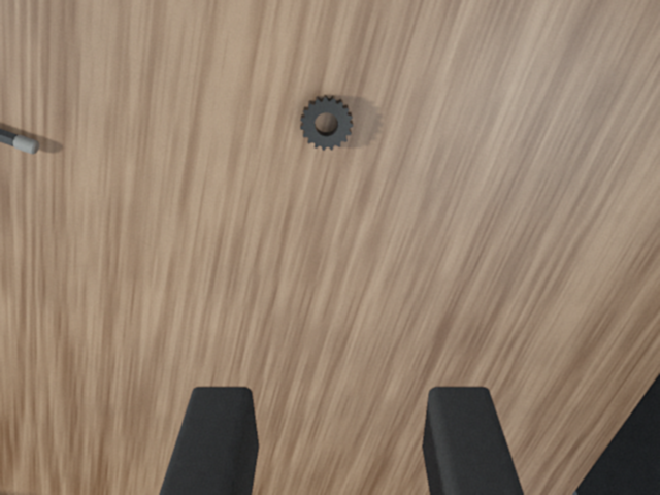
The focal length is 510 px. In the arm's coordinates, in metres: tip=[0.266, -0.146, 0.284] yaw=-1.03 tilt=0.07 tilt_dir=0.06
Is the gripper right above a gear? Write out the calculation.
Gear: pixel (329, 108)
Going straight down, the gripper lands at: (327, 138)
Gap right in the image ≈ 0.001 m
Gap up in the image ≈ 0.018 m
Image right, in the arm's axes = (cos(yaw), sin(yaw)) = (cos(-1.03), sin(-1.03)) = (0.515, -0.857)
Image up, in the arm's axes = (-sin(yaw), cos(yaw)) = (0.857, 0.515)
Move = gap right × image right + gap up × image up = 0.001 × (0.515, -0.857) + 0.018 × (0.857, 0.515) = (0.016, 0.008) m
New position = tip + move = (0.266, -0.146) + (0.016, 0.008) = (0.282, -0.138) m
Length of the move = √(0.016² + 0.008²) = 0.018 m
Lined up (within 0.02 m)? 0.018 < 0.02, so yes
